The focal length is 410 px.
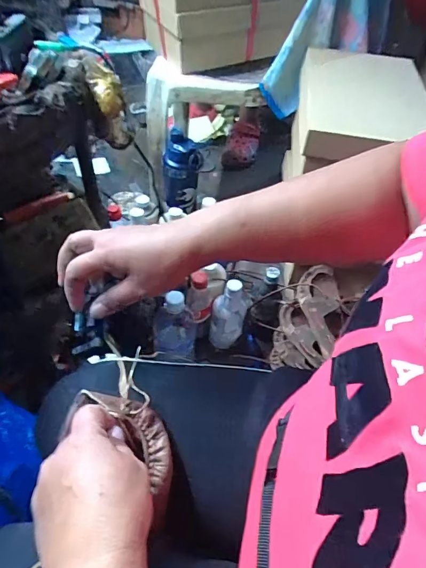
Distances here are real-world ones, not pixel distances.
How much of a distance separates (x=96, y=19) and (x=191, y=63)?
0.891 meters

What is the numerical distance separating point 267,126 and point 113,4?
2.524 feet

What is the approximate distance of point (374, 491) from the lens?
164 millimetres

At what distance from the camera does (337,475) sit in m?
0.190

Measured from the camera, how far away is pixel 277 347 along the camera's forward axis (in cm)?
82.3

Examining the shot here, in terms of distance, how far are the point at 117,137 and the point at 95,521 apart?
47.9 cm

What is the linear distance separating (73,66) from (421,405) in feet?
1.725

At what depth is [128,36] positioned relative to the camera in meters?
1.650

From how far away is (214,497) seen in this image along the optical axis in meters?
0.345

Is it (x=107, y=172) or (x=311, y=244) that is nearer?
(x=311, y=244)

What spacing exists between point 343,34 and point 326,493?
934 millimetres

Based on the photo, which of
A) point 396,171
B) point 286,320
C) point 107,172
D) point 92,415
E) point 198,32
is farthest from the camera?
point 107,172

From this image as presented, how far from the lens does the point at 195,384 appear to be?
396 mm

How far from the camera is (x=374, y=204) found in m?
0.342

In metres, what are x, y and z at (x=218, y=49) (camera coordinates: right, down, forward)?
(0.013, -0.556, 0.965)

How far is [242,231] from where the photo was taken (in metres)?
0.345

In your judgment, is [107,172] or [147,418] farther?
[107,172]

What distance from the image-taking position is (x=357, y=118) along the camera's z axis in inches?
36.58

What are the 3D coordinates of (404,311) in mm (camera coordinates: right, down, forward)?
(88, 13, 187)

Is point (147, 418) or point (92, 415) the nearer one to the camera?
point (92, 415)

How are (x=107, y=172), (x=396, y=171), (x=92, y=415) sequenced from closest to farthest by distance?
(x=92, y=415)
(x=396, y=171)
(x=107, y=172)

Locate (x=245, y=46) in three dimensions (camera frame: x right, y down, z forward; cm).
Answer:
(8.3, -59.7, 102.3)

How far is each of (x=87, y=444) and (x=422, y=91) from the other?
0.981 metres
